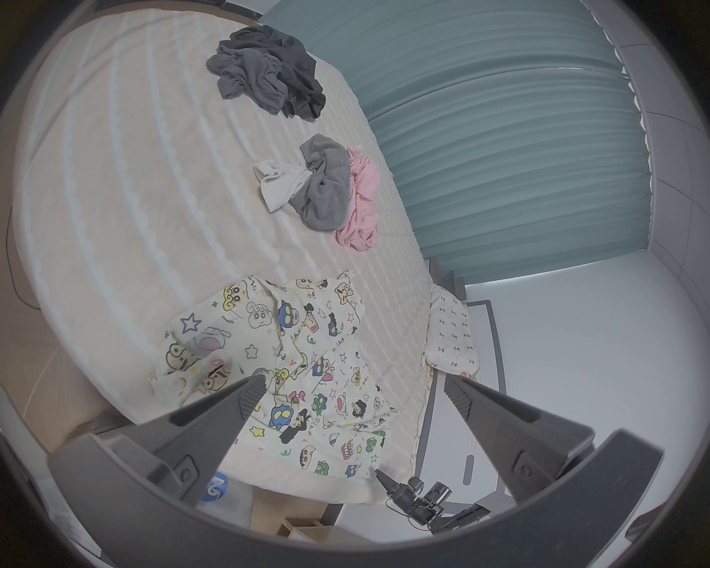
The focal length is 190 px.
(1) Give the 3D distance separating point (402, 348) and point (255, 433). Use a full sentence.
Solution: From point (402, 348) to point (255, 433) it is 637 millimetres.
(2) In this picture, how far from the camera is point (318, 148)? Use a full sentence.
Solution: From the viewpoint of this photo, point (318, 148) is 406 millimetres away.
(3) Looking from the camera, how much further away is point (306, 443) than point (255, 433)? Use a full sentence.
Solution: With point (255, 433) set to zero depth, point (306, 443) sits at 62 millimetres.
(4) How far does point (402, 348) lie from the point of view of this shot? Use a full sentence.
Solution: The distance from the camera to point (402, 348) is 750 millimetres.
